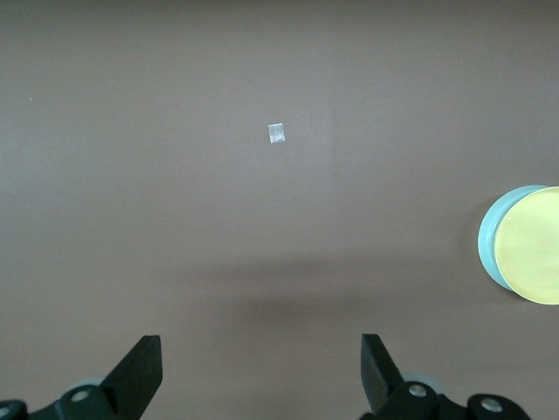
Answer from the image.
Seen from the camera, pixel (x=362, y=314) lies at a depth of 576 millimeters.
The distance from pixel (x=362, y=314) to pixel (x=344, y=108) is 344 millimeters.
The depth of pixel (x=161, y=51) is 552 millimeters.
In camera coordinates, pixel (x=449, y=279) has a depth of 565 millimeters.
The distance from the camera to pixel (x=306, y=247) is 570 millimeters.
